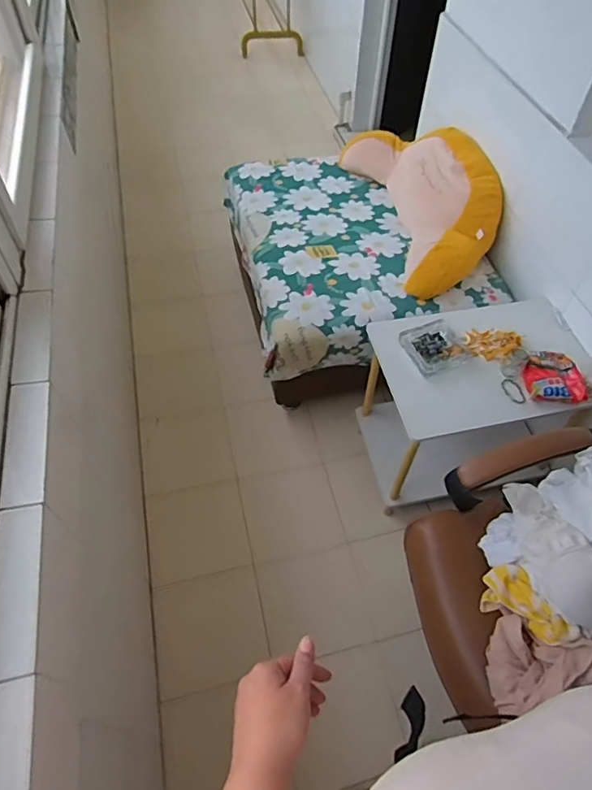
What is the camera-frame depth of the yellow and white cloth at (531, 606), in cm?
101.5
